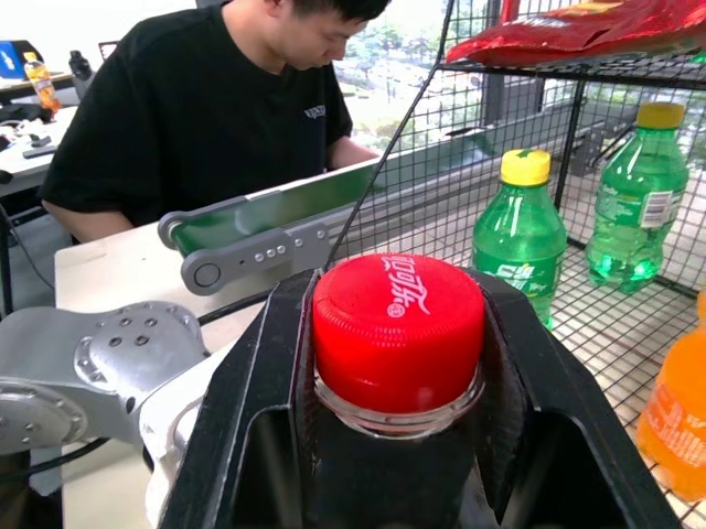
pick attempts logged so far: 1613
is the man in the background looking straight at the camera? no, he's looking down
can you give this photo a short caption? a robot gripper holds a bottle beside a wire rack of drinks while a man works nearby.
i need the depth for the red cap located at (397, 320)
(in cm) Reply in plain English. Its depth is about 6.9 centimetres.
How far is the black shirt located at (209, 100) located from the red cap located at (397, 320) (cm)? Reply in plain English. 75.5 centimetres or so.
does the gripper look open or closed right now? it looks closed around a bottle, with a jaw on either side of it.
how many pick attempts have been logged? 1613 pick attempts
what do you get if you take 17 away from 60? 43
